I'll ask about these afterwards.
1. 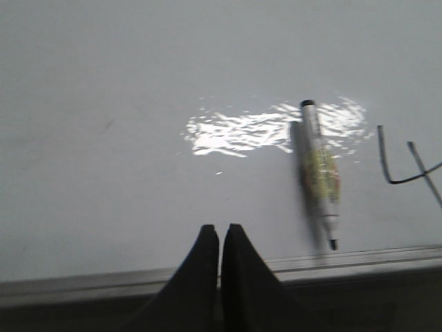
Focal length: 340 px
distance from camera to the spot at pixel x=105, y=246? approximately 27.2 centimetres
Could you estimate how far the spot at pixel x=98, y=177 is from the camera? approximately 29.2 centimetres
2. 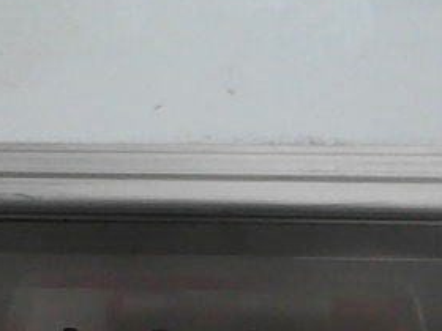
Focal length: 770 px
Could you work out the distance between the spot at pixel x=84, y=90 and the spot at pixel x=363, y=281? approximately 13.5 centimetres
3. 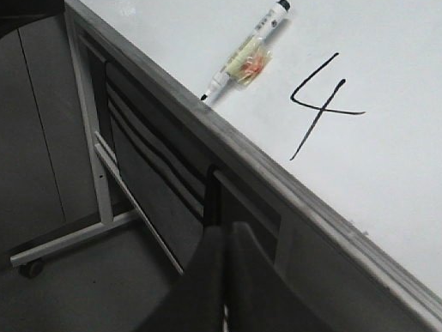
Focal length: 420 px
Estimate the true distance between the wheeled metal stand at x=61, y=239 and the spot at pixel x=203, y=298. approximately 139.1 centimetres
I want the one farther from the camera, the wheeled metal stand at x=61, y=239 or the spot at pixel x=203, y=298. the wheeled metal stand at x=61, y=239
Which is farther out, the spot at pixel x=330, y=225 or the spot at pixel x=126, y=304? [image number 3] the spot at pixel x=126, y=304
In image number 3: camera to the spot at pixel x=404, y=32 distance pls approximately 35.0 centimetres
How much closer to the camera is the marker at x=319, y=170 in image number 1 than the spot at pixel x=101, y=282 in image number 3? 104.2 centimetres
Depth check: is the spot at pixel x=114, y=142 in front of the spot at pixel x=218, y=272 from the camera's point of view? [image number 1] no
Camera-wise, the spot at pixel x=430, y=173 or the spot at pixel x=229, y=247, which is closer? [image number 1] the spot at pixel x=229, y=247
